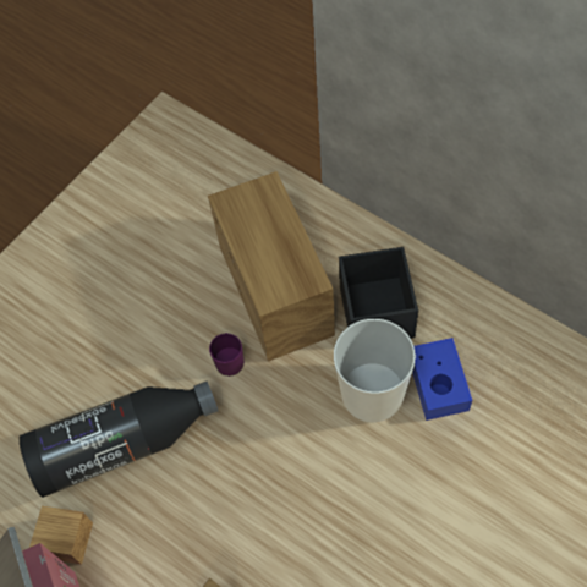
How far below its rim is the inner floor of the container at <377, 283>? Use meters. 0.055m.
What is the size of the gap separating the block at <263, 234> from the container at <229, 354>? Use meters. 0.019m.
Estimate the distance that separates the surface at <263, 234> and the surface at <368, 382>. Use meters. 0.169m.
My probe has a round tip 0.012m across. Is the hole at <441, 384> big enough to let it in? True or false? True.
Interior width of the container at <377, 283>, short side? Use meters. 0.057m.
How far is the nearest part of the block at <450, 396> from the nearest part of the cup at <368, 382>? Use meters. 0.010m.
